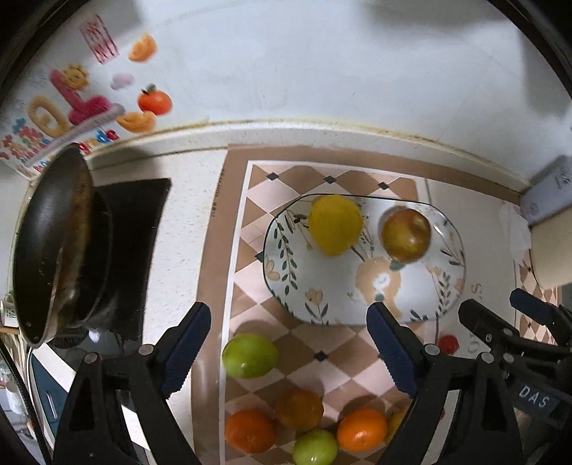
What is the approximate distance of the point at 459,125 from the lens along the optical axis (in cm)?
21.7

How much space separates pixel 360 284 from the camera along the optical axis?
0.252 meters

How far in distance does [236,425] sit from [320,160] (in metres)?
0.371

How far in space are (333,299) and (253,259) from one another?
0.110m

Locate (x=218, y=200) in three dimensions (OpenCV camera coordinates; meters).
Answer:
(-0.098, -0.060, 0.298)

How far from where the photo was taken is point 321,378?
22.9 centimetres

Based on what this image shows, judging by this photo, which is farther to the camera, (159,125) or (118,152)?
(118,152)

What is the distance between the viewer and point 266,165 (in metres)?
0.312

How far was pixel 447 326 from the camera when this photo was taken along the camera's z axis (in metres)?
0.234

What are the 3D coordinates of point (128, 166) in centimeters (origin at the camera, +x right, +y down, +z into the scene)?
(-32.0, -15.4, 33.6)

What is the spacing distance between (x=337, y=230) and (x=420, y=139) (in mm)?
223

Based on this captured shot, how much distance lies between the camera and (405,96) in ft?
0.670

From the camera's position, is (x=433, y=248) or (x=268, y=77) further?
(x=433, y=248)

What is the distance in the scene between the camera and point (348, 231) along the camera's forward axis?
0.718 ft

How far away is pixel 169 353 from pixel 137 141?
0.396 meters

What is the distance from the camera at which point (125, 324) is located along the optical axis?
9.78 inches

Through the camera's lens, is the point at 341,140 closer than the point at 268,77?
No
